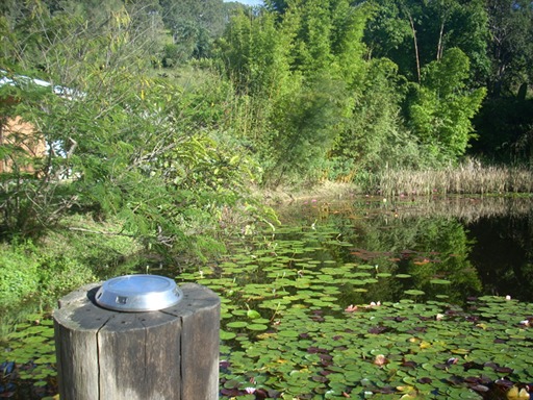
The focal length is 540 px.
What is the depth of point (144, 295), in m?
1.173
